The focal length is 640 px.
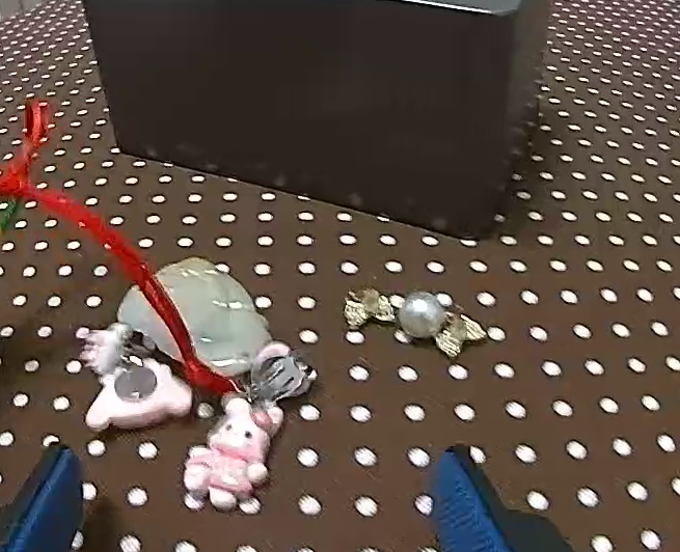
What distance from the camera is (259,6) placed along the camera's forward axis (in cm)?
16.5

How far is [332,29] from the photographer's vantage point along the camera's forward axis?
160mm

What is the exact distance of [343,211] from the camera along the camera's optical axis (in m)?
0.196

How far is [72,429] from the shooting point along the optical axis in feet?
0.443

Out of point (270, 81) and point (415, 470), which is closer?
point (415, 470)

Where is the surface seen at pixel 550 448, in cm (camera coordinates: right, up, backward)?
(4.7, -3.7, -13.3)

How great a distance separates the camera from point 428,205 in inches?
7.22

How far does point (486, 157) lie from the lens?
6.58 inches

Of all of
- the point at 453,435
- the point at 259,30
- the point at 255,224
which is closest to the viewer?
the point at 453,435

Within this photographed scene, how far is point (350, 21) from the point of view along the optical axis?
0.157 metres

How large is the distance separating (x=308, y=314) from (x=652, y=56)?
25.9cm

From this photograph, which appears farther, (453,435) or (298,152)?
(298,152)

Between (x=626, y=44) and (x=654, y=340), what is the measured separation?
0.228 m

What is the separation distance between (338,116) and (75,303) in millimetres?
91

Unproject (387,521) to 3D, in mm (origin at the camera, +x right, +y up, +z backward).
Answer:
(10, -48, -120)

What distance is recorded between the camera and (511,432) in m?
0.136

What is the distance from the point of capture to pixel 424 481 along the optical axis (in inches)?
5.01

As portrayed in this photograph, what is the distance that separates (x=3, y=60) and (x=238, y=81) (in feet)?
0.716

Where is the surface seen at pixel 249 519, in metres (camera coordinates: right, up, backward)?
(-0.017, -0.048, -0.120)

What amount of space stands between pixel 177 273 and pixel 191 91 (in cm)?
6.7

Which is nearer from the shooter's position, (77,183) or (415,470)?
(415,470)

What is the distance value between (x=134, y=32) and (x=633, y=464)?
0.187 meters

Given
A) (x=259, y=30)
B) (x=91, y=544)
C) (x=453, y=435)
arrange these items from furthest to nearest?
1. (x=259, y=30)
2. (x=453, y=435)
3. (x=91, y=544)
